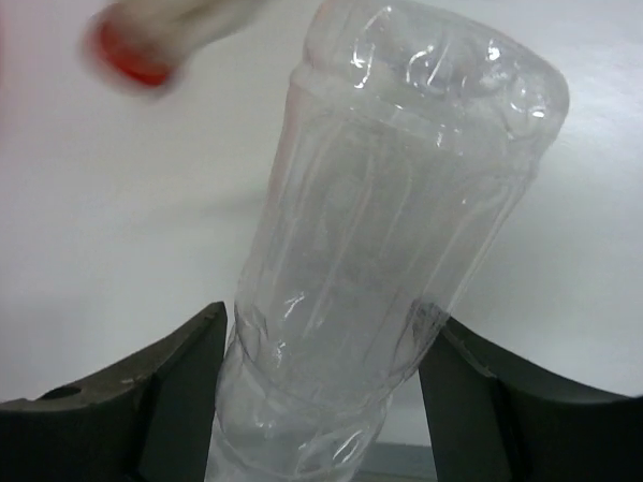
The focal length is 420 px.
The range from the camera to the spot at [261, 130] is 23.0 cm.
The range from the camera to the spot at [13, 43] is 28.7 cm.
The range from the camera to the spot at [150, 304] is 28.1 cm.
